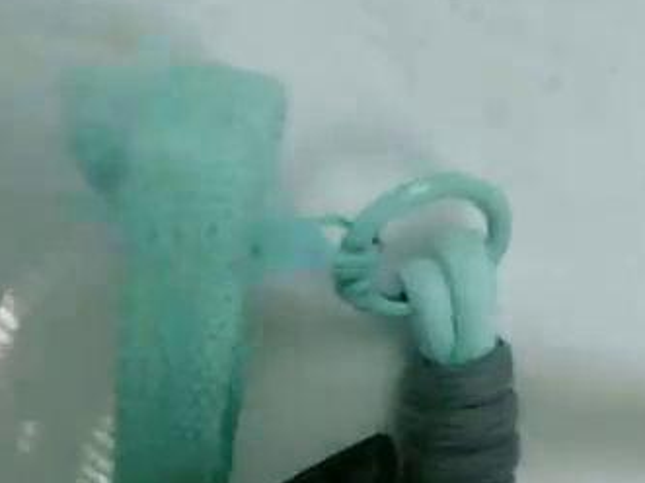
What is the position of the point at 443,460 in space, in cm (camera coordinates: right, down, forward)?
(1.7, 3.1, 12.3)

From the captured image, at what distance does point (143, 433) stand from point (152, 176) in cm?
3.4

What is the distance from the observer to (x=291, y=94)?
0.131 metres

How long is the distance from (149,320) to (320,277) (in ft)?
0.084

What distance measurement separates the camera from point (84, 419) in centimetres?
14.3

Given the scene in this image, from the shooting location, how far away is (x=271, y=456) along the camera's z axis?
0.146 meters

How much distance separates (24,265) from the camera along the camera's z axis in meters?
0.137

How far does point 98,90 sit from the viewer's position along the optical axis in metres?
0.131

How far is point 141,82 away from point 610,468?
98mm

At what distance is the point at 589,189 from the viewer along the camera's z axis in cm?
13.5

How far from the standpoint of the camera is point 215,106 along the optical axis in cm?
12.3

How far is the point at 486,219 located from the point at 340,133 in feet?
0.085

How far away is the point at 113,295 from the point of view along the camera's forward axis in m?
0.138

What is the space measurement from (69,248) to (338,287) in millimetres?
40

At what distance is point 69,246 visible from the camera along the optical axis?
136mm

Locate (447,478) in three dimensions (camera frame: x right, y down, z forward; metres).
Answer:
(0.018, 0.034, 0.123)

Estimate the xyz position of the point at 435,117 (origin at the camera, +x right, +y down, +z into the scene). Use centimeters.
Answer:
(1.7, -1.8, 13.2)

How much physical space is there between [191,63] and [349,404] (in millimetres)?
57
